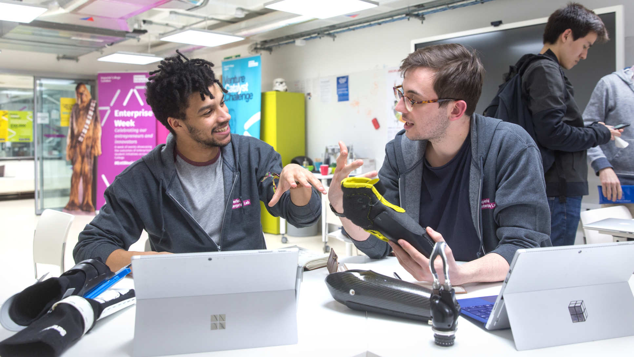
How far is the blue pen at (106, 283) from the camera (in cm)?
119.9
